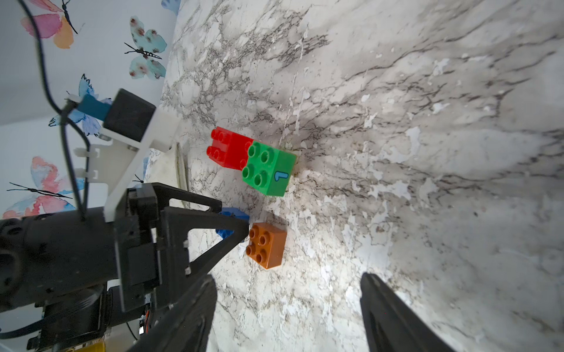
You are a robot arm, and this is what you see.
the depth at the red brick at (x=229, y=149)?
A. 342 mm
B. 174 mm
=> B
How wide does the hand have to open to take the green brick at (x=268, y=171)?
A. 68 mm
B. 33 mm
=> B
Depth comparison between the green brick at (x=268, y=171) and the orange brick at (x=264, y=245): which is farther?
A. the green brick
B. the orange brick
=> B
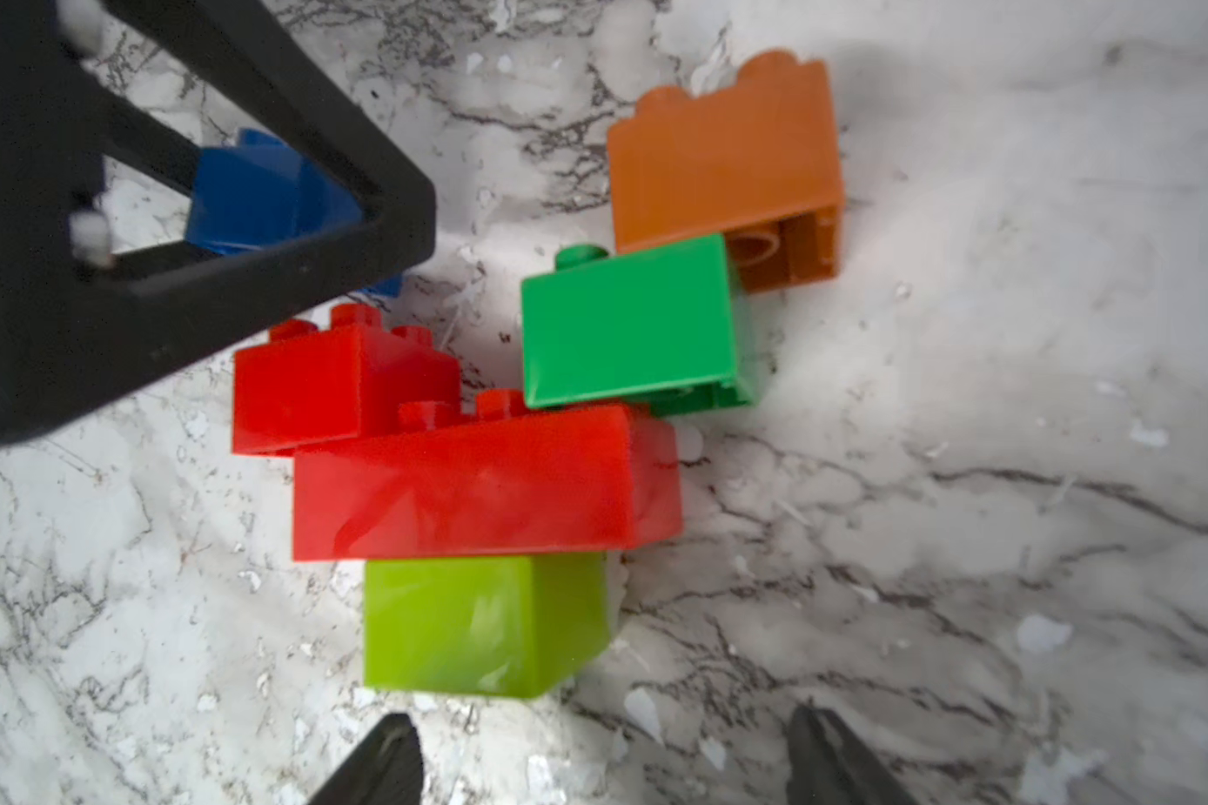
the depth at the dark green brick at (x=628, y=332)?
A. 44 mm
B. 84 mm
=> B
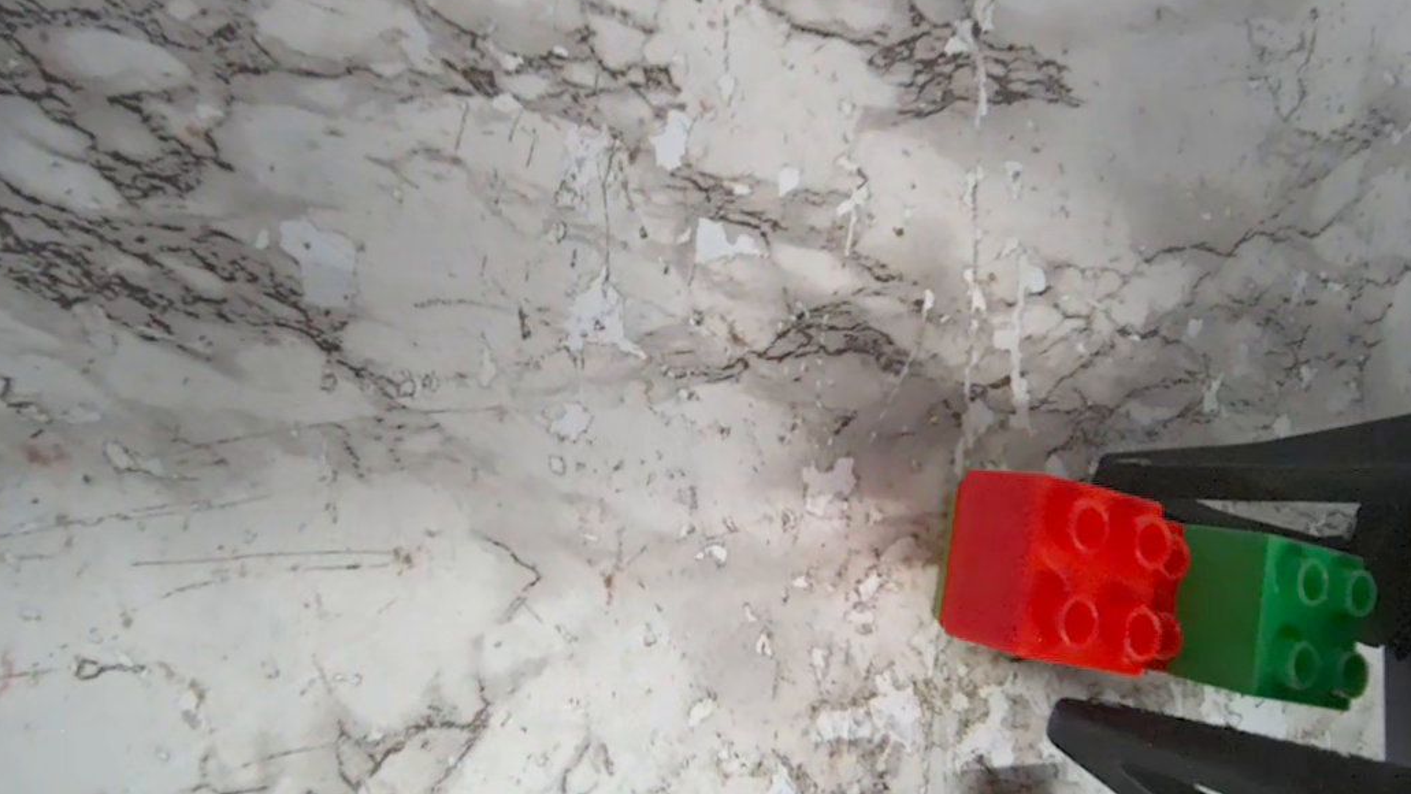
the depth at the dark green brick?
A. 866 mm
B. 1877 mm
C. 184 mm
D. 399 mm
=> C
